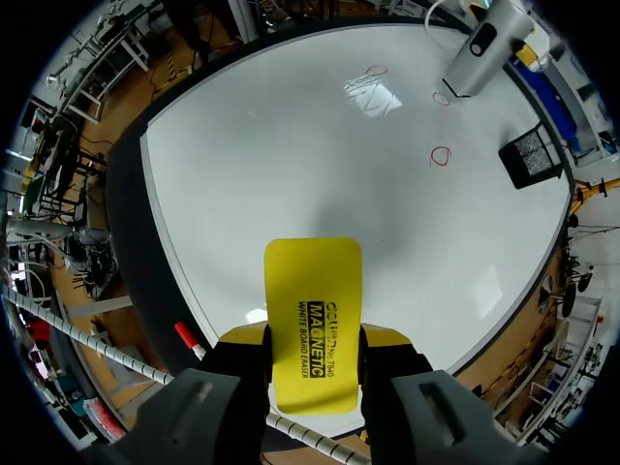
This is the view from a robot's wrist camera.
Q: the depth at the yellow eraser @ [312, 321]? (Unit: centimetres) Just the number.
A: 9.2
Q: Depth reading at the surface at [278, 154]? (Unit: centimetres) Just the number.
A: 21.5
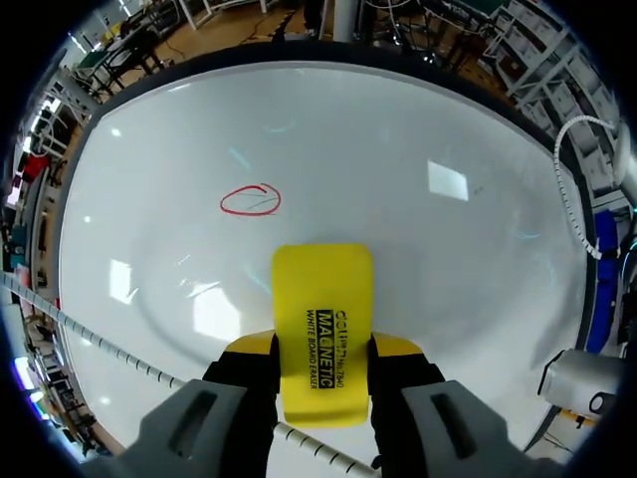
Q: the depth at the surface at [273, 275]? (Unit: centimetres) Just the number.
A: 9.2
Q: Depth reading at the surface at [394, 311]? (Unit: centimetres) Just the number.
A: 12.2
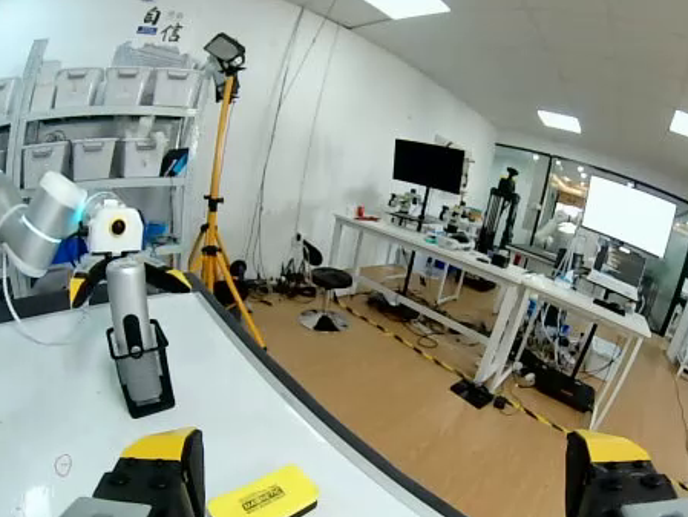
Q: the depth at the eraser @ [262, 503]? (Unit: centimetres) Just the number.
A: 23.0
Q: Depth reading at the surface at [242, 223]? (Unit: centimetres) Just the number.
A: 265.7
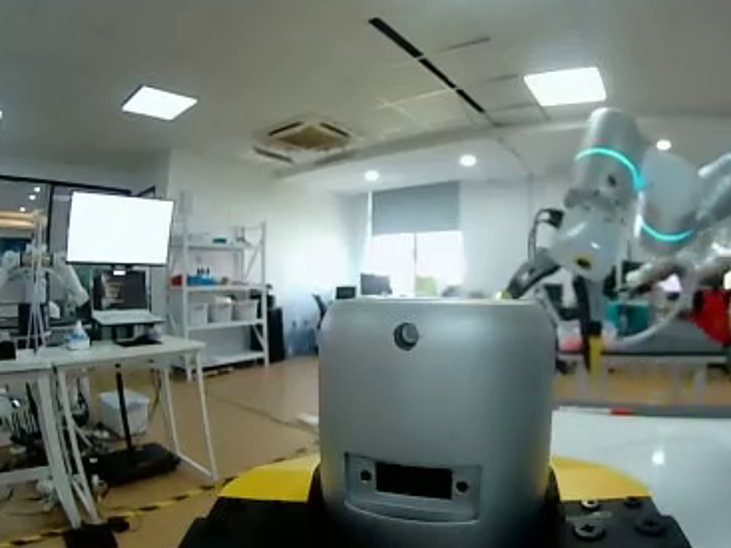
Q: the depth at the surface at [357, 401]? (Unit: centimetres) Just the number.
A: 7.9
Q: Depth reading at the surface at [674, 238]? (Unit: centimetres) Just the number.
A: 50.4
